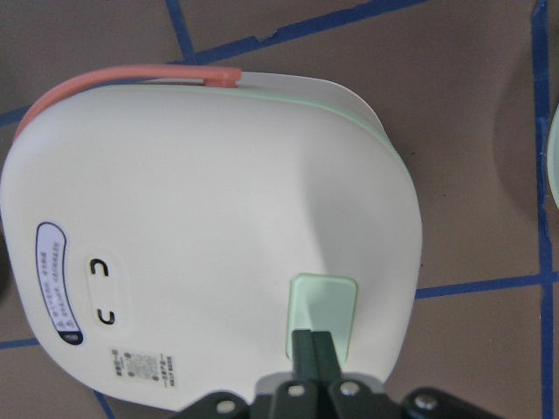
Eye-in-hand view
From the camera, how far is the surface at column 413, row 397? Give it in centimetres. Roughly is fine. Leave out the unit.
11

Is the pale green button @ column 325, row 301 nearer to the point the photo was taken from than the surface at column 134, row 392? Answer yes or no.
yes

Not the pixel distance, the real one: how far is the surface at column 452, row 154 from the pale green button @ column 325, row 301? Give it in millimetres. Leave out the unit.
205

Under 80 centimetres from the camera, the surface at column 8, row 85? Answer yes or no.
yes

